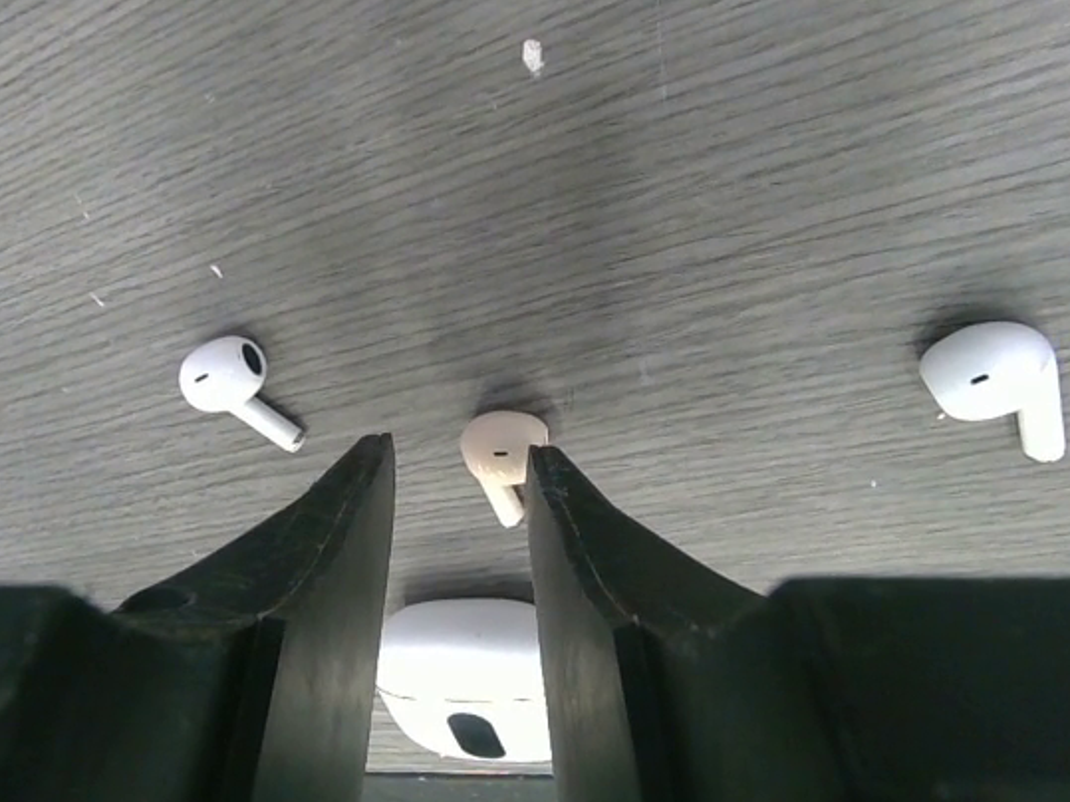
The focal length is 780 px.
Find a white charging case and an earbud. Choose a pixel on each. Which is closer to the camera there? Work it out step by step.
White charging case: pixel (457, 669), depth ≈ 17.8 cm
Earbud: pixel (991, 372), depth ≈ 11.9 cm
Comparison: 11.9 < 17.8
Answer: earbud
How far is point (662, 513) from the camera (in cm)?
16.6
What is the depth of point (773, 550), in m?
0.16
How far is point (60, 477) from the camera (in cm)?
21.3
